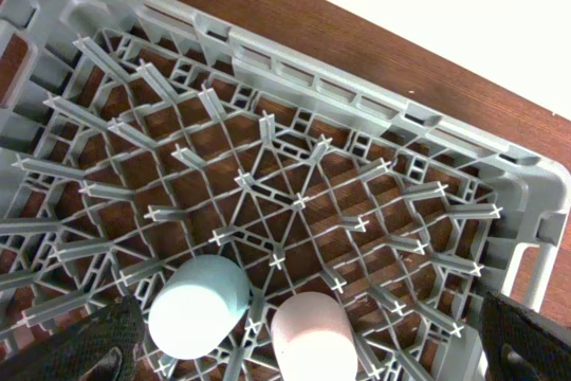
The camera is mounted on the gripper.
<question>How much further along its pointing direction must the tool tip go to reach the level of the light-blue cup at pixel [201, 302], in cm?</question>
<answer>approx. 11.8 cm</answer>
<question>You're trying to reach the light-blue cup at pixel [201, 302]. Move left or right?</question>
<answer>left</answer>
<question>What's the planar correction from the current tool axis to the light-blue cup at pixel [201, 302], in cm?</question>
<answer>left: 8.2 cm and down: 11.0 cm</answer>
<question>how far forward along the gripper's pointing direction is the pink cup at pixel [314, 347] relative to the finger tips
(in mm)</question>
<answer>approx. 107 mm</answer>
